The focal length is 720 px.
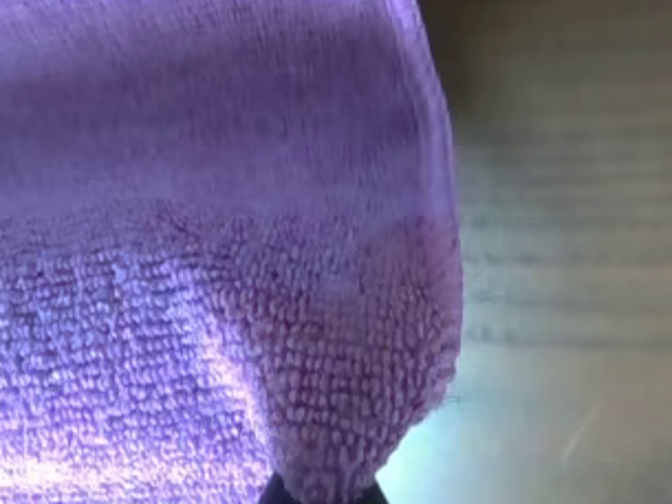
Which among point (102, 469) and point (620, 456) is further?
point (620, 456)

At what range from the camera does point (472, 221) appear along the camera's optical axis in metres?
0.148

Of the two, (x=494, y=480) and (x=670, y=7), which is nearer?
(x=670, y=7)

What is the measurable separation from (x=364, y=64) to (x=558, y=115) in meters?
0.038

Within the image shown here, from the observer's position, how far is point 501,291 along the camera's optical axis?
0.506 feet

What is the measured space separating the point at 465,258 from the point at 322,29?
56mm

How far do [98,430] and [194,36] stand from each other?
0.075 metres

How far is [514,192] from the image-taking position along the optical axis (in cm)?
14.4

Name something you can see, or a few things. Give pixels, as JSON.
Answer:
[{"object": "cloth", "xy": [9, 216]}]

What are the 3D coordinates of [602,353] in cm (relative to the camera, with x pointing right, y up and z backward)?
(5.8, -2.2, -15.7)

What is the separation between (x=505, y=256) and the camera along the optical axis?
150 millimetres

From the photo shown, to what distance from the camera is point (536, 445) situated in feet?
0.558

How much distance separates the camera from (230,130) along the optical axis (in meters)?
0.133

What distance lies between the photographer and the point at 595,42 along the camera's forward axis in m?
0.130

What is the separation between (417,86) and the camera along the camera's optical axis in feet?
0.421

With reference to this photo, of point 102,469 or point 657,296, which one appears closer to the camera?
point 102,469

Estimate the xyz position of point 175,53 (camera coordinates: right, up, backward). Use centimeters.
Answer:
(-3.1, 3.8, -13.7)

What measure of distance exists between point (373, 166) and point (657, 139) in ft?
0.184
